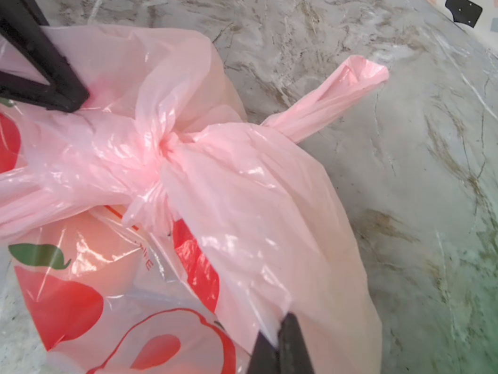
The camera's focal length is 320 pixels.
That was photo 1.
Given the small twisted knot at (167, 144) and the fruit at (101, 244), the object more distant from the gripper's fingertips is the fruit.
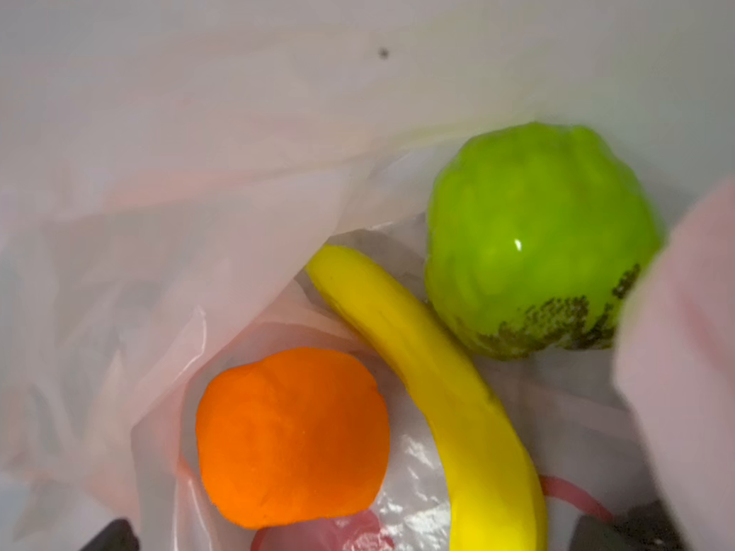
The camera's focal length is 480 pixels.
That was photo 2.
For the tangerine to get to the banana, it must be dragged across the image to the right.
